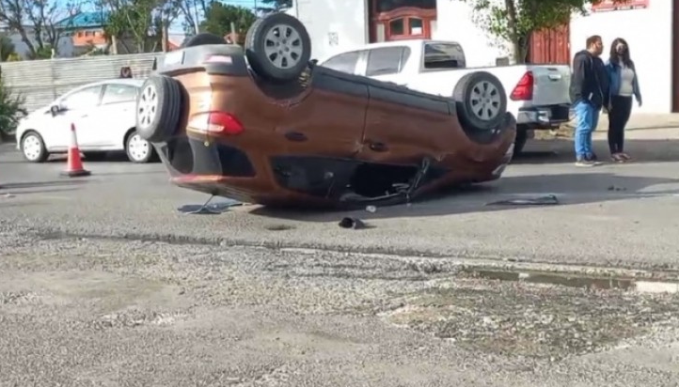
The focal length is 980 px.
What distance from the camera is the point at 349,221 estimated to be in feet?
31.0

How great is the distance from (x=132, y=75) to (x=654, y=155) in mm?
15577

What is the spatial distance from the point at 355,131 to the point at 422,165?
1.09 m

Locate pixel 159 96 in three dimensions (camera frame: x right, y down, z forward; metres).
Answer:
(-1.69, -0.91, 9.18)

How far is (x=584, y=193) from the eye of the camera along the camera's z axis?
10998 mm

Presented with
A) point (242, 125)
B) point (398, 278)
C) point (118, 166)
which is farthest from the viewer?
point (118, 166)

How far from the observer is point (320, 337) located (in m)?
5.72

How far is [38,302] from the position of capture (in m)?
6.82

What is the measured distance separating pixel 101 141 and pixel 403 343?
518 inches

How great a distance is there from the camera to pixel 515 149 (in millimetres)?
15761

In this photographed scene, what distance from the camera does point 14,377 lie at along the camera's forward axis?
516 centimetres

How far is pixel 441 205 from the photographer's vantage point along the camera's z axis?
10.6 m

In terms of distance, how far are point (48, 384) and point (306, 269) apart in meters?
2.95

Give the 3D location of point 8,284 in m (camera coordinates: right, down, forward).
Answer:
(-2.51, 0.69, 7.46)

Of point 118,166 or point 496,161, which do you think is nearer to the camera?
point 496,161

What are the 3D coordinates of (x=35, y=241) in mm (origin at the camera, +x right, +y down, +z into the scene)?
(-2883, 459, 9311)

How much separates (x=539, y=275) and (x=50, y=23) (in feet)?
164

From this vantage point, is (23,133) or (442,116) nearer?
(442,116)

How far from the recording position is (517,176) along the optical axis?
514 inches

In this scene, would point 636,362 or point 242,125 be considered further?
point 242,125

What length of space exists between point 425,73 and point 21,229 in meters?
7.42

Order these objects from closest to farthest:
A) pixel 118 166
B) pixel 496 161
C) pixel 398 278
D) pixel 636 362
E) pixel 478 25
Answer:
pixel 636 362 → pixel 398 278 → pixel 496 161 → pixel 118 166 → pixel 478 25

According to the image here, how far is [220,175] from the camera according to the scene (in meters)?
9.26
